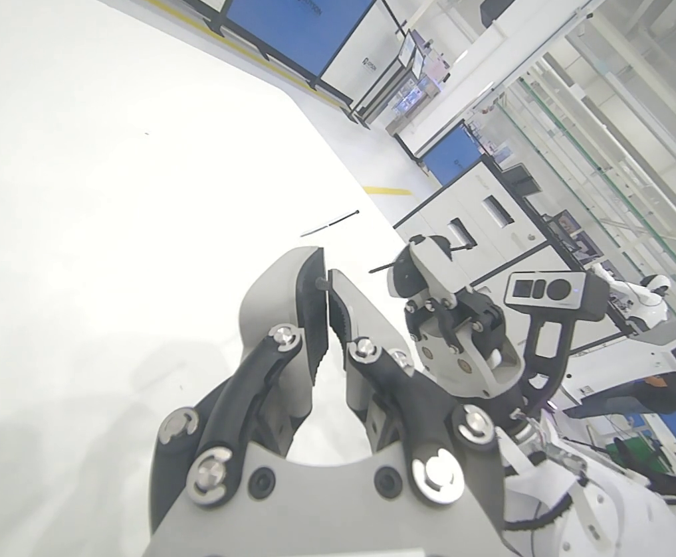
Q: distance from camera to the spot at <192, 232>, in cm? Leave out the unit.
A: 24.2
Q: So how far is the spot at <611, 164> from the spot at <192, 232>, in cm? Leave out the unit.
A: 499.2
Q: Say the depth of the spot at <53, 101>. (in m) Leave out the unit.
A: 0.210
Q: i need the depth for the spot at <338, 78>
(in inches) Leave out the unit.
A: 117.7
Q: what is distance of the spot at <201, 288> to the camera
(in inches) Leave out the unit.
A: 8.6
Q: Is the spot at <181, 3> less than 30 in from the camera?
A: no
